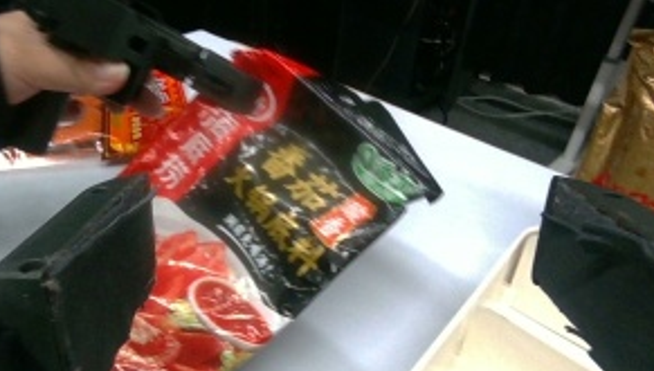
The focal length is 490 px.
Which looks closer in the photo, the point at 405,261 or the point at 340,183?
the point at 340,183

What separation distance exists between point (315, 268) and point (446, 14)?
75.87 inches

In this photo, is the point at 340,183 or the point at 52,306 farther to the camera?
the point at 340,183

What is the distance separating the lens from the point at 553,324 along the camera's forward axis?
0.32 metres

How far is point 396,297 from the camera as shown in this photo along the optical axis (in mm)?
341

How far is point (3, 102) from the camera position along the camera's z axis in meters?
0.26

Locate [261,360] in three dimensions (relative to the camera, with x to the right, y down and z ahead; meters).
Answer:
(-0.039, 0.104, 0.289)

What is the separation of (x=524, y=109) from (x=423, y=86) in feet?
1.70

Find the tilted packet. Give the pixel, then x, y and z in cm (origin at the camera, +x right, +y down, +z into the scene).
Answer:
[270,214], at (-3.0, 1.5, 25.3)

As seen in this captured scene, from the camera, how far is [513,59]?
2227mm

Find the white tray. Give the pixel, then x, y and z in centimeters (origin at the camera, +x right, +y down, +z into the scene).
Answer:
(484,358), at (8.5, 9.4, 27.1)

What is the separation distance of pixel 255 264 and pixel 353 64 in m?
1.49

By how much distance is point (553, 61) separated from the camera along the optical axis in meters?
2.13

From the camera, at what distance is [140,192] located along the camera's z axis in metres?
0.09

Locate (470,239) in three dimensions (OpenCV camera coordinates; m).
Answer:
(0.115, 0.043, 0.401)

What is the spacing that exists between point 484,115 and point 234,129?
6.300 feet

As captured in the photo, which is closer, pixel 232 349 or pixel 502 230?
pixel 232 349

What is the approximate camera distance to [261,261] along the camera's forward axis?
249 millimetres

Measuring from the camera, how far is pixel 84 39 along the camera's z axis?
0.794 feet
